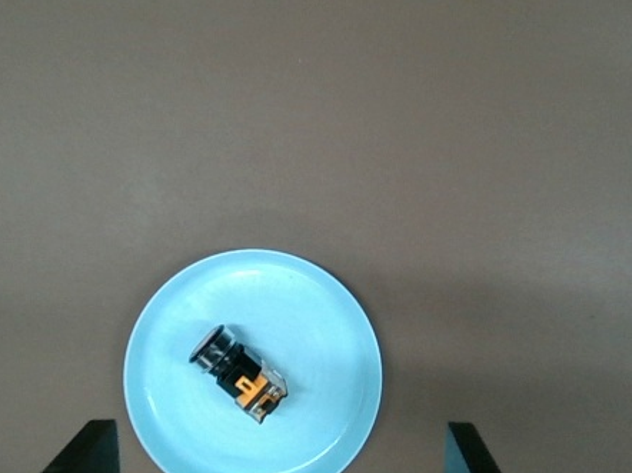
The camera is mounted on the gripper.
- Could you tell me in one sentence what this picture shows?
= A small black, clear and orange component rests on a round light blue plate on a plain brownish-grey surface, with dark gripper tips showing at the bottom edge.
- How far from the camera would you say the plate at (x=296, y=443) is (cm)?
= 41.0
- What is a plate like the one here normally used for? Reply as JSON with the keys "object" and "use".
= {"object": "plate", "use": "holding or serving food"}
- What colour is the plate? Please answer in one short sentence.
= The plate is light blue.
